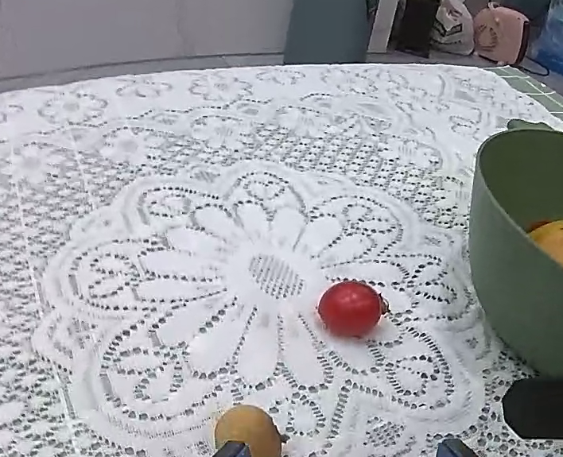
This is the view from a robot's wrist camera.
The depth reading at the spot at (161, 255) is 33.7 centimetres.
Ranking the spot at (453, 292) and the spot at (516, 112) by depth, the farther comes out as the spot at (516, 112).
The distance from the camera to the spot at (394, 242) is 37.6 centimetres.
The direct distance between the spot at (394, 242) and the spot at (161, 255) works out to 14.7 centimetres.
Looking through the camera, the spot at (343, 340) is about 29.7 centimetres away.
